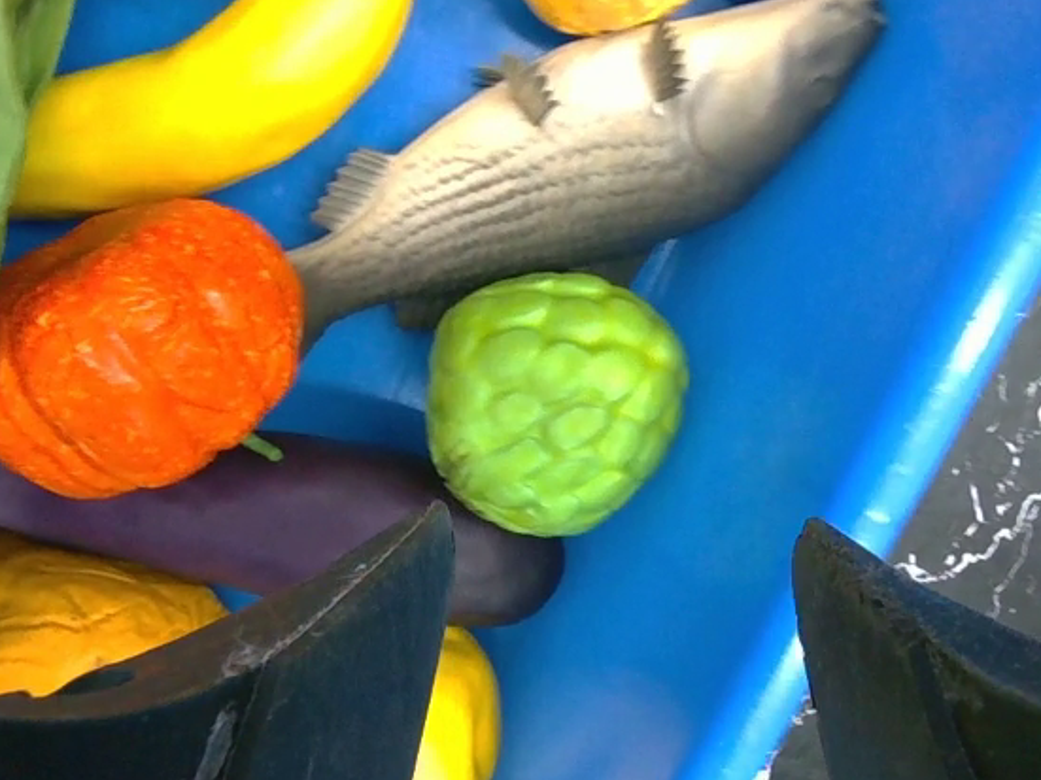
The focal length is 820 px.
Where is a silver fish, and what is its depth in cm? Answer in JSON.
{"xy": [618, 138], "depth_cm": 21.0}
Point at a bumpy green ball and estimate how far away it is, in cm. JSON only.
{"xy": [558, 369], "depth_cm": 19.7}
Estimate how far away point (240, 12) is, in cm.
19.2
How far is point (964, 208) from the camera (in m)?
0.160
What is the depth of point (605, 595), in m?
0.235
